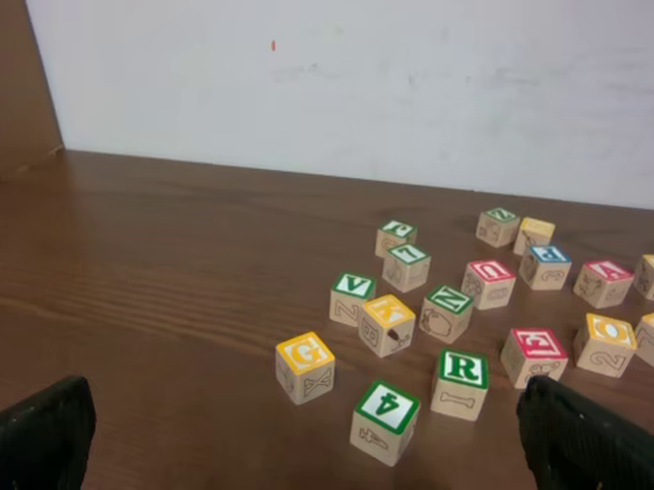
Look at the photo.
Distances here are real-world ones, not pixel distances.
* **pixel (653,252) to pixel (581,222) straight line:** 3 in.
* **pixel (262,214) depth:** 20 in.
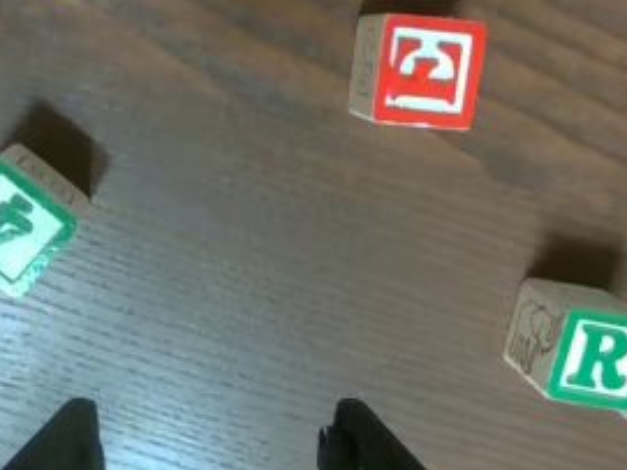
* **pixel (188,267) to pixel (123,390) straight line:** 2 in.
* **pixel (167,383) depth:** 10 in.
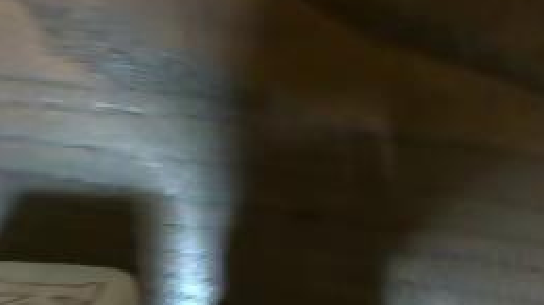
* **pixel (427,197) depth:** 4 in.
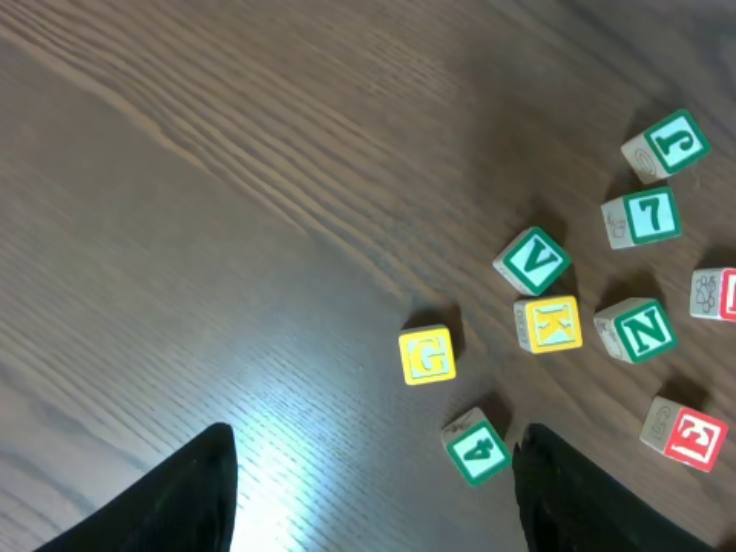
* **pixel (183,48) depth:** 13 in.
